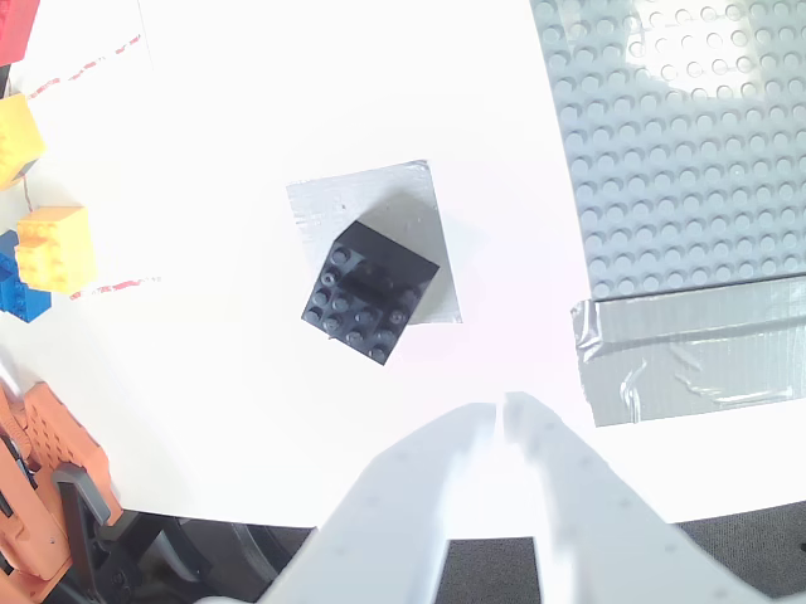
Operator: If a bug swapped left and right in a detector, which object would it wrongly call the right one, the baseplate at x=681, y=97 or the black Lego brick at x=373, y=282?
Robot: the black Lego brick
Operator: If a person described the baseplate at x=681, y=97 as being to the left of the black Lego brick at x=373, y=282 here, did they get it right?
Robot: no
